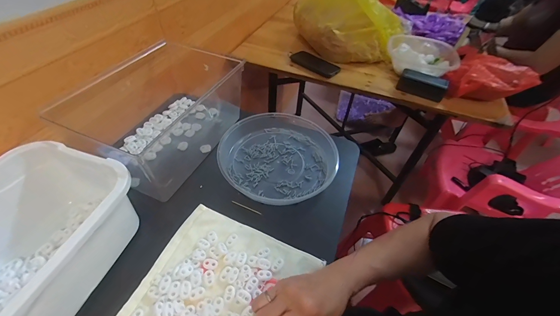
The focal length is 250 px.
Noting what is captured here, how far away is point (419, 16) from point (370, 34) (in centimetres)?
49.6

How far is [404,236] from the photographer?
378 millimetres

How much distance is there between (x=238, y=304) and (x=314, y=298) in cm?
11.2

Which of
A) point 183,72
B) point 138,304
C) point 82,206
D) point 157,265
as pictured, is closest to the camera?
point 138,304

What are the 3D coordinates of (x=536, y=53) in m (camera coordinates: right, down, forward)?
(1.129, -0.461, 1.121)

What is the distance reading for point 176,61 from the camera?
2.072ft

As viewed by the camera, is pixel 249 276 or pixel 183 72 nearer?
pixel 249 276

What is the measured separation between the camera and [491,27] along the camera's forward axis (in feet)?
2.633

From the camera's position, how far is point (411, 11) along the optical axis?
1.193m

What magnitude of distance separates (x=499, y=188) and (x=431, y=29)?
690 mm

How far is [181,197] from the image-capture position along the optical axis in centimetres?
46.4

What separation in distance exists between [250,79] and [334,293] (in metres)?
1.083

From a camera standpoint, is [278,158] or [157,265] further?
[278,158]

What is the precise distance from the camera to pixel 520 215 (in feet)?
3.397

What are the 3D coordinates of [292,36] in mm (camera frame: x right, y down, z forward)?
(49, -470, 985)

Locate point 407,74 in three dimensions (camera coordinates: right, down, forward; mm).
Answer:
(377, -249, 756)

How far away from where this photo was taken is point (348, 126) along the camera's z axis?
189.9cm

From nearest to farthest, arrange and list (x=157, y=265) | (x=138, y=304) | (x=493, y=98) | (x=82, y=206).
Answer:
1. (x=138, y=304)
2. (x=157, y=265)
3. (x=82, y=206)
4. (x=493, y=98)

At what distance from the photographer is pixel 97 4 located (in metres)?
0.436

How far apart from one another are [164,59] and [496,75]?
2.956 ft

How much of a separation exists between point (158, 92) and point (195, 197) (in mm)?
308

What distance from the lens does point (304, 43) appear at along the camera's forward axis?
3.163 feet
